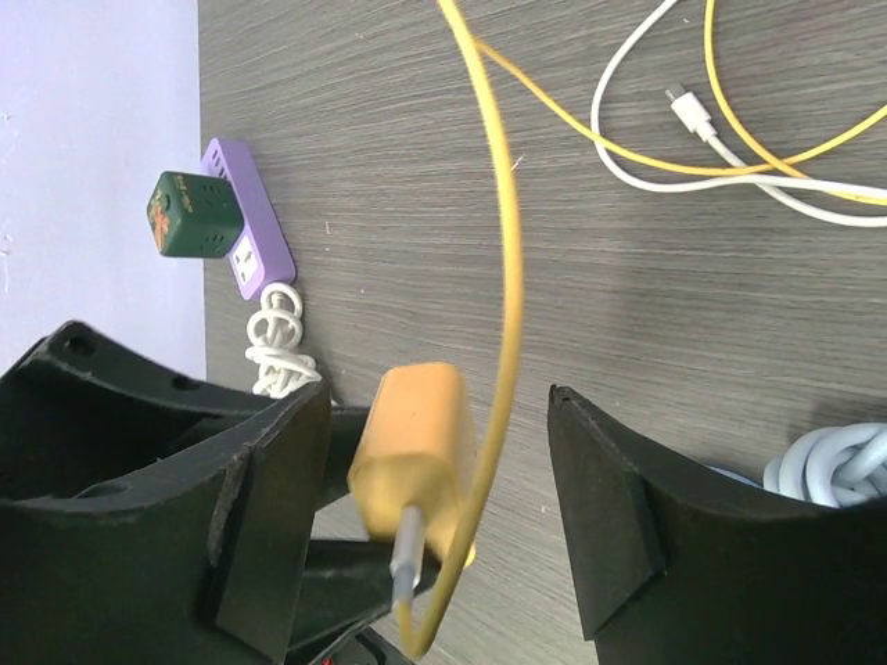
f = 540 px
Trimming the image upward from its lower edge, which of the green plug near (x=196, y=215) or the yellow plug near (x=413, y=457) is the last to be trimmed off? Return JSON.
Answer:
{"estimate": "the green plug"}
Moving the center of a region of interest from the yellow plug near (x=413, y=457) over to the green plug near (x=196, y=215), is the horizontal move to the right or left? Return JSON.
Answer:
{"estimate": "left"}
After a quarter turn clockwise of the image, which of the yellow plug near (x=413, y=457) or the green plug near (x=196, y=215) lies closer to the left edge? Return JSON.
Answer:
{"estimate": "the yellow plug"}
